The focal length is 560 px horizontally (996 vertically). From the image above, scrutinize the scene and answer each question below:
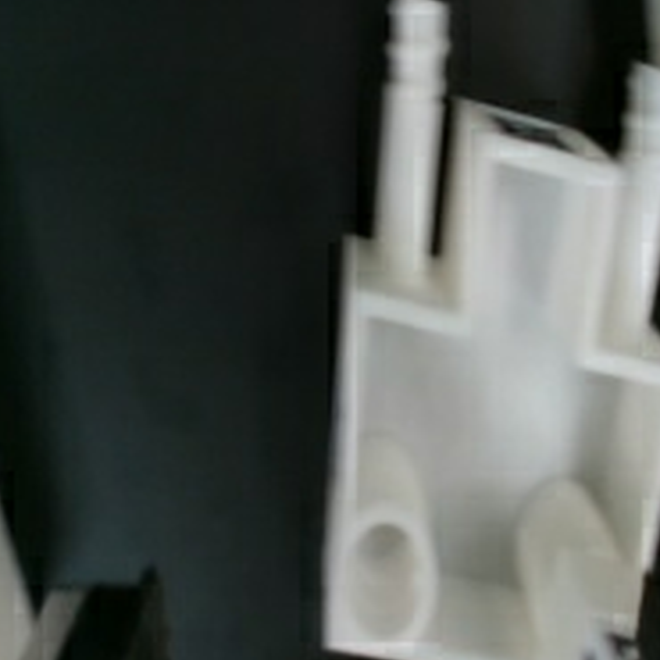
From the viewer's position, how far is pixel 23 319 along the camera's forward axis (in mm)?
190

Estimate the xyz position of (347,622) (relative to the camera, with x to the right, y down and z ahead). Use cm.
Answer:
(0.6, 5.4, 18.5)

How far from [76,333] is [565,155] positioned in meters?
0.156

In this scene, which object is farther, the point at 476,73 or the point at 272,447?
the point at 272,447

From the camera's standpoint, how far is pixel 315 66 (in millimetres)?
173

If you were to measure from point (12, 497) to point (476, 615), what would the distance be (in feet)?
0.543

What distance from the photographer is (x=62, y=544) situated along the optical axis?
8.25 inches

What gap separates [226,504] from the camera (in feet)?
0.677

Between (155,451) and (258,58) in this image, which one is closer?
(258,58)

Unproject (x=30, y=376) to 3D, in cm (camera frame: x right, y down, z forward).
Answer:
(-10.0, 0.9, 19.5)

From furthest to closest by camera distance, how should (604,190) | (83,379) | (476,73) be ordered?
(83,379)
(476,73)
(604,190)

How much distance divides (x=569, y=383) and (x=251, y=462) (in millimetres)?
114

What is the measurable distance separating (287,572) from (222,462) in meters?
0.035

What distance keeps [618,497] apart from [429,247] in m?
0.082

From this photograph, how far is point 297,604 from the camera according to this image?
0.709 ft

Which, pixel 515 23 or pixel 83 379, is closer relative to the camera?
pixel 515 23

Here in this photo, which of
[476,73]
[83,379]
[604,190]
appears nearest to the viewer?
[604,190]

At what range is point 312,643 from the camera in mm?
220

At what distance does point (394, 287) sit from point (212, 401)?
0.072 meters

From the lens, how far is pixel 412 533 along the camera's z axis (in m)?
0.176

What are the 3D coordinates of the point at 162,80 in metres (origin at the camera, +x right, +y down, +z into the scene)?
(-0.050, -0.042, 0.174)

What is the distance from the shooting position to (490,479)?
0.203 meters

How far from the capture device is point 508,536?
20.9 centimetres
